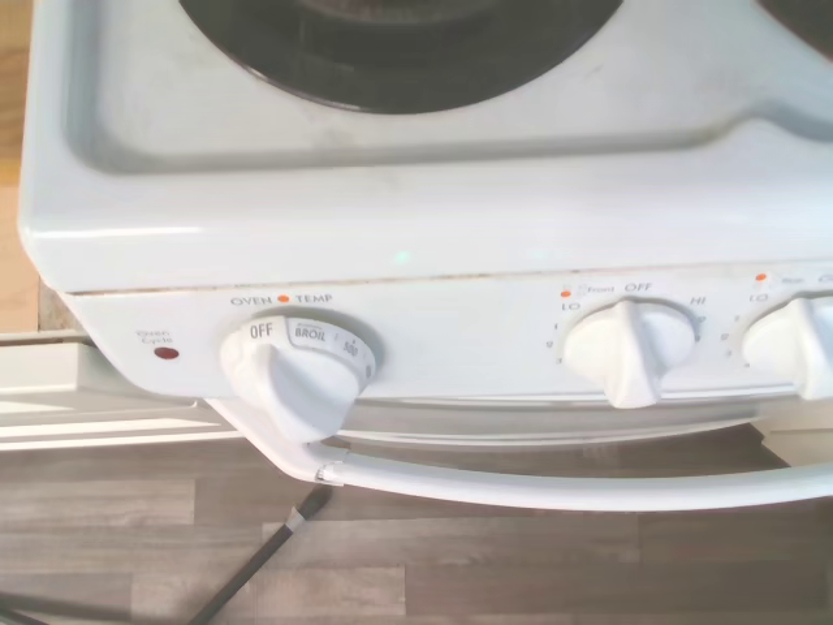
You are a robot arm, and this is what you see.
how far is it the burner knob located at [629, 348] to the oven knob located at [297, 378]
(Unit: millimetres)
around 124 millimetres
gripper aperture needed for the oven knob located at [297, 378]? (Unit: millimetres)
around 53 millimetres
